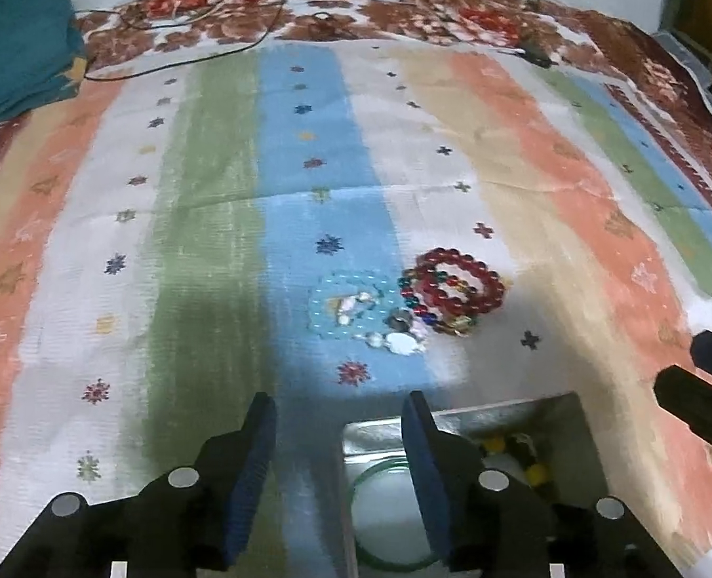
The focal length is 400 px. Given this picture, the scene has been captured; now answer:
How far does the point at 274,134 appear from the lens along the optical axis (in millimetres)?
431

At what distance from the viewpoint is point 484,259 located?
0.342m

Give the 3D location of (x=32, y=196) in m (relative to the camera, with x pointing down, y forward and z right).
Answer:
(-0.114, 0.349, -0.374)

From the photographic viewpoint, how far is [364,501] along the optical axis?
21.4cm

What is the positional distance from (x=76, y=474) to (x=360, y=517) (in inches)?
7.42

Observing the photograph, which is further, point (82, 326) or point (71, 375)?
point (82, 326)

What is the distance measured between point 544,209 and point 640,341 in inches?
6.66

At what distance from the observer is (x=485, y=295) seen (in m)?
0.320

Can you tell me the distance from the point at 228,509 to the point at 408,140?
43.4 cm

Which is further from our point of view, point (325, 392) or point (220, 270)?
point (220, 270)

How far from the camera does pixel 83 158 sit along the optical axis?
0.390 meters

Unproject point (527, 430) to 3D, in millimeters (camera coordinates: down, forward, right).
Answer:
(91, 235, 113)

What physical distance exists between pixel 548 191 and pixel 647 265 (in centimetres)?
14.4

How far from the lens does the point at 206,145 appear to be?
1.349ft

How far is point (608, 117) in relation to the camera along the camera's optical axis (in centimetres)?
58.6

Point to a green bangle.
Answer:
[383, 564]

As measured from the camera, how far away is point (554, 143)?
478 millimetres

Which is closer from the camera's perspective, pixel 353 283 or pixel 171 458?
pixel 171 458
